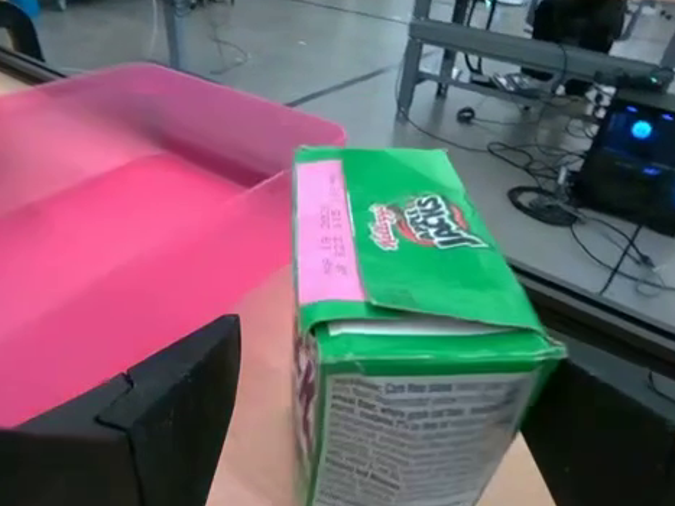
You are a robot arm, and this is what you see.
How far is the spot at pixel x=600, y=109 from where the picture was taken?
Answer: roughly 246.7 cm
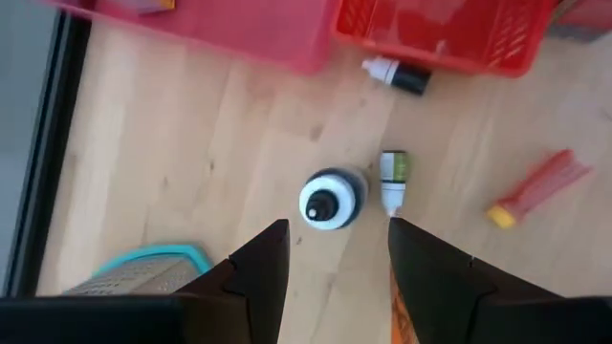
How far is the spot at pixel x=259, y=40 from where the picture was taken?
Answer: roughly 26.0 cm
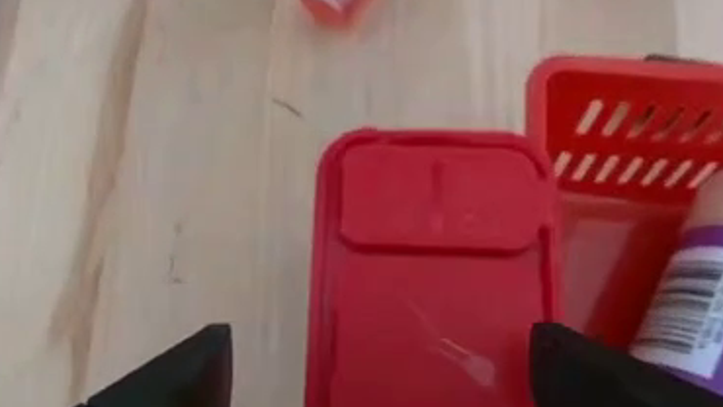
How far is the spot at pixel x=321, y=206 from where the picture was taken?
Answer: roughly 12.0 cm
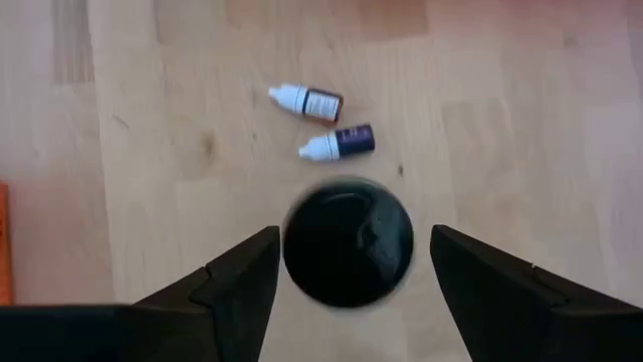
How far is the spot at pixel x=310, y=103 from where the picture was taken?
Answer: roughly 20.5 cm
